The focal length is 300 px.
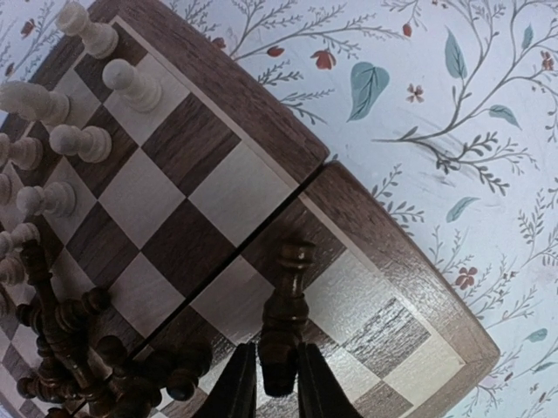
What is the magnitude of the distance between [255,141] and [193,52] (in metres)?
0.047

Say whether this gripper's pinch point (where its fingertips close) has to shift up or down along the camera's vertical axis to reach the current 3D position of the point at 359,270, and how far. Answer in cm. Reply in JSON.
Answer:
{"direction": "up", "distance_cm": 2.6}

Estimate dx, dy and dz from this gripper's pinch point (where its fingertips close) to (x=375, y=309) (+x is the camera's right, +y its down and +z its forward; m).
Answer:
(0.040, -0.009, 0.019)

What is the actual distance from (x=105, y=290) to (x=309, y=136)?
10.9 centimetres

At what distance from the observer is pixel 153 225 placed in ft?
0.369

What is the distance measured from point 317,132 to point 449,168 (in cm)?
7.1

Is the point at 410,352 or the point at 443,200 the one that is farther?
the point at 443,200

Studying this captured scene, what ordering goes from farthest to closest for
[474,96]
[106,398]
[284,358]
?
[474,96], [106,398], [284,358]

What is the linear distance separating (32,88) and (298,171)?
11.5 cm

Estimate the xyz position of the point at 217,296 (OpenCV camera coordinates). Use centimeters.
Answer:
(-2.4, 3.7, 11.3)

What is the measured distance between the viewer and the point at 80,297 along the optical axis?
0.115 meters

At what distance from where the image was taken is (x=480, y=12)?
0.129 meters

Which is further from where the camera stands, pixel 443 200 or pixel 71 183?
pixel 443 200

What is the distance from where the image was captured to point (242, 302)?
11.3 cm

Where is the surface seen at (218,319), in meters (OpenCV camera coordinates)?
(-0.024, 0.047, 0.114)

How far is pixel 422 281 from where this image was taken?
0.112m

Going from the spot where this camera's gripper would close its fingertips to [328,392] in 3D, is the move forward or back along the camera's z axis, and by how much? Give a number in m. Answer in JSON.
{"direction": "back", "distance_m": 0.032}

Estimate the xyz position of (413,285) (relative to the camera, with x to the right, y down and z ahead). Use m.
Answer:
(0.057, 0.034, 0.112)

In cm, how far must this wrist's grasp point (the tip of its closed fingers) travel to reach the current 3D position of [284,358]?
1.4

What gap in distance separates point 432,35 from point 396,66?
3.4 cm

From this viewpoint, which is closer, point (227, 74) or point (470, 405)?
point (227, 74)

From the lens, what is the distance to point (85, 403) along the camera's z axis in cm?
11.8

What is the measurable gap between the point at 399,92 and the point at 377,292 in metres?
0.097

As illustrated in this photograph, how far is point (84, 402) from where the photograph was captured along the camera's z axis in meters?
0.118

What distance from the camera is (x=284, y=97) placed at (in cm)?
13.5

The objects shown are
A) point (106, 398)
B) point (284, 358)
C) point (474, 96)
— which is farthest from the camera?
point (474, 96)

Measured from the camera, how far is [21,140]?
0.333ft
